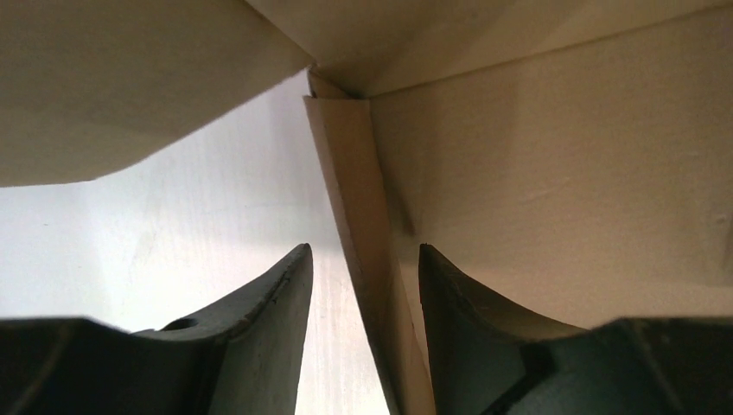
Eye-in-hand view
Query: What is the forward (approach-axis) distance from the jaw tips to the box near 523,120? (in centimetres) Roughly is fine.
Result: About 3 centimetres, forward only.
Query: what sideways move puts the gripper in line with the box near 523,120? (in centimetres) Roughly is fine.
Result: It comes to 6 centimetres to the right.
